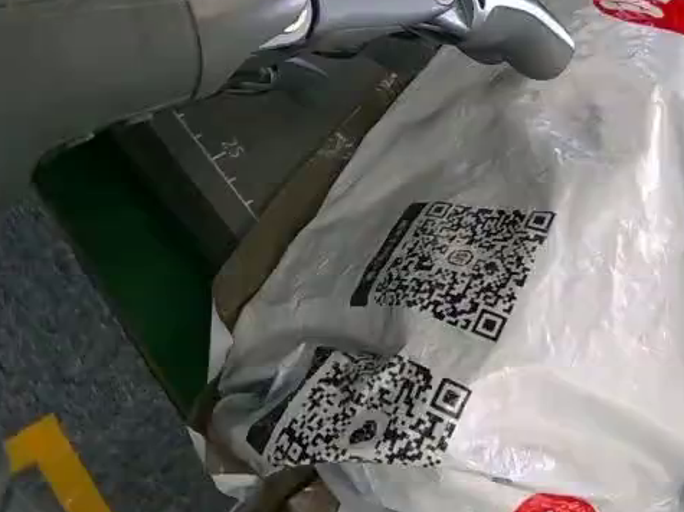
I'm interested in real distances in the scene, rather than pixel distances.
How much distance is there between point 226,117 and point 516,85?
0.101 metres

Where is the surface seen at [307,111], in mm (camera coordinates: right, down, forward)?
(-12, -51, 220)

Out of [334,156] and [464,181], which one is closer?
[464,181]

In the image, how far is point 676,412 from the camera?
0.126 metres

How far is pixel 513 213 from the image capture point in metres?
0.137

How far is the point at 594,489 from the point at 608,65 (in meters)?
0.107

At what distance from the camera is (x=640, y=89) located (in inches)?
5.84

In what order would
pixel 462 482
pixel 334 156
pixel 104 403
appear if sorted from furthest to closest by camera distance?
pixel 104 403, pixel 334 156, pixel 462 482

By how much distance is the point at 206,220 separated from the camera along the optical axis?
0.678ft

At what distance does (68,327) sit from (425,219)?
82.4 cm

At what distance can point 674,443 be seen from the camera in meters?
0.126

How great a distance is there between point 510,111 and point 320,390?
85 millimetres

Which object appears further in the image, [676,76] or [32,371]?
[32,371]

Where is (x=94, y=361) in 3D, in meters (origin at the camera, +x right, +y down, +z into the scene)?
(-0.319, 0.137, 0.857)

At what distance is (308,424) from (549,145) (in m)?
0.085

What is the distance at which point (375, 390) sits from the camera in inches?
4.81

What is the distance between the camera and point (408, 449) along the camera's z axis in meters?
0.113

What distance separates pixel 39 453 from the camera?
2.665 ft

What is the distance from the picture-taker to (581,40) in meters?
0.166

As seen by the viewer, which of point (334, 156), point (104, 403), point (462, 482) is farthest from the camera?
point (104, 403)

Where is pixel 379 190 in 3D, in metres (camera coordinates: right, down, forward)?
(0.011, -0.018, 0.167)

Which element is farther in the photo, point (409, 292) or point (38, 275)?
point (38, 275)

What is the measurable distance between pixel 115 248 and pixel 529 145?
0.148 metres
